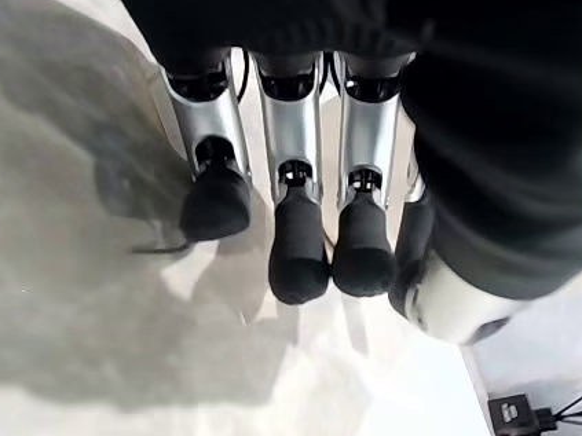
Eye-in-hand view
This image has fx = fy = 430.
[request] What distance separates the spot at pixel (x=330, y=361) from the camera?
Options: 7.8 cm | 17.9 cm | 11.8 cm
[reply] 17.9 cm
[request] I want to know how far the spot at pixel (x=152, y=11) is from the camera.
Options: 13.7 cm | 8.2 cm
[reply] 8.2 cm
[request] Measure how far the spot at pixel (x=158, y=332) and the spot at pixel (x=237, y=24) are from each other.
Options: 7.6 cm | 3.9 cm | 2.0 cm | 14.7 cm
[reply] 7.6 cm
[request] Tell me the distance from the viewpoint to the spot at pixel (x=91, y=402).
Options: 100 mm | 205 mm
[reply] 100 mm
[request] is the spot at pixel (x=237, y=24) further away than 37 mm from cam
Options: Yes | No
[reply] Yes
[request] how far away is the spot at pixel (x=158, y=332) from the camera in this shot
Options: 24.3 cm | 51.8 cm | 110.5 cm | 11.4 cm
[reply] 11.4 cm
